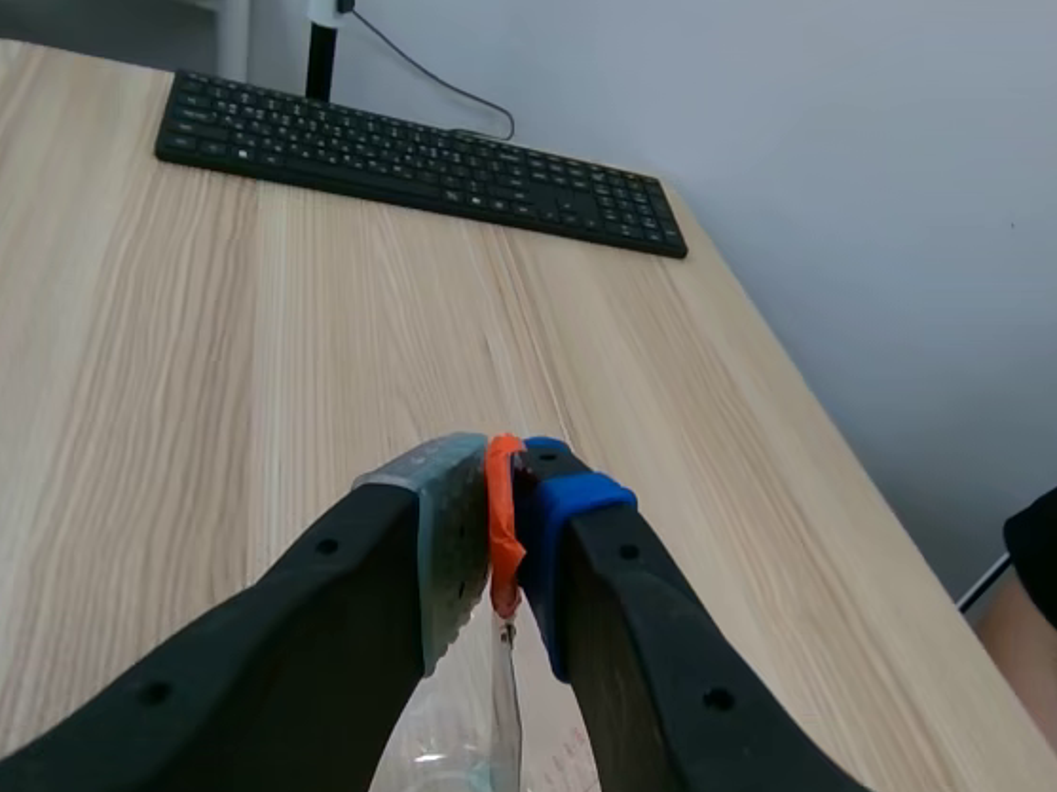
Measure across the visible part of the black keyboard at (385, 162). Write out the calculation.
Physical size ≈ 41.3 cm
Endpoints: (165, 113), (678, 229)
Size in pixels = sqrt((678 - 165)^2 + (229 - 113)^2) = 526 px
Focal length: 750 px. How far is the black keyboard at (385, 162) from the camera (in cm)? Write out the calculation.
Distance from the camera = focal length * physical size / size in pixels = 750 * 41.3 / 526 = 58.9 cm
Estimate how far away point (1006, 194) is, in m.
0.65
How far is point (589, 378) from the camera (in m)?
0.49
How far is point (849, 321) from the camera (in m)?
0.77
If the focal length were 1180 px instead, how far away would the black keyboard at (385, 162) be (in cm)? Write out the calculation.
Distance from the camera = focal length * physical size / size in pixels = 1180 * 41.3 / 526 = 92.7 cm
